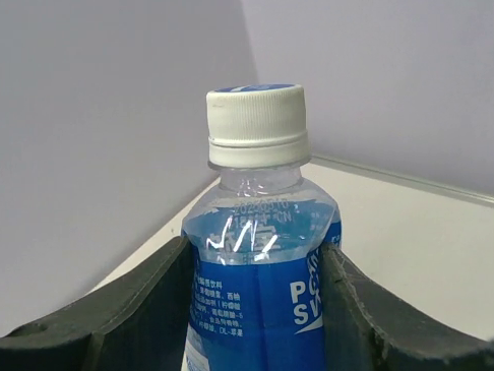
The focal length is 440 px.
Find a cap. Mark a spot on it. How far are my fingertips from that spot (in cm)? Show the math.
Where the fingertips would meet: at (255, 248), depth ≈ 14.9 cm
Cap: at (256, 114), depth ≈ 12.2 cm
Ahead = object depth - fingertip depth = 12.2 - 14.9 = -2.7 cm
Right of the fingertips ≈ 0.1 cm
Down from the fingertips ≈ -4.0 cm
Total distance = √(ahead² + right² + down²) = √((-2.7)² + 0.1² + (-4.0)²) = 4.8 cm
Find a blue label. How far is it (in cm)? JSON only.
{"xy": [256, 322], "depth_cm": 12.4}
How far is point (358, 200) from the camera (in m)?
0.83
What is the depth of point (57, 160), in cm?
66.9
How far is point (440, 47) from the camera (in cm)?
72.5
